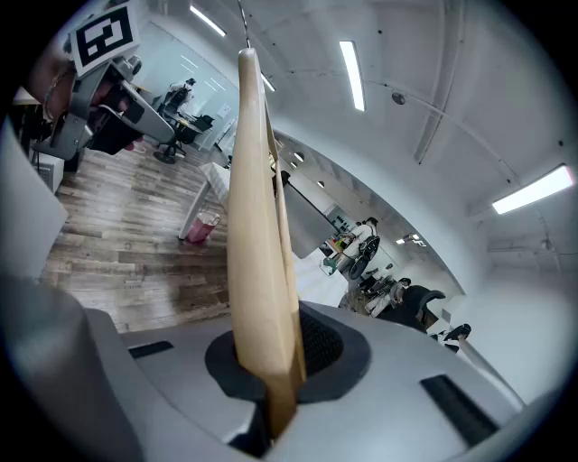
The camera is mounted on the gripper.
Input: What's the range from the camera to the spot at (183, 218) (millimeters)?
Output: 1435 millimeters
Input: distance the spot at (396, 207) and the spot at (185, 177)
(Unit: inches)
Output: 181.5 inches
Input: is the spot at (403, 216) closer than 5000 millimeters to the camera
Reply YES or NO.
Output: YES
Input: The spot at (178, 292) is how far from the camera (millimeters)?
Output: 842 millimeters
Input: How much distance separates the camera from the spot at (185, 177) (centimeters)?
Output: 212.7 centimeters
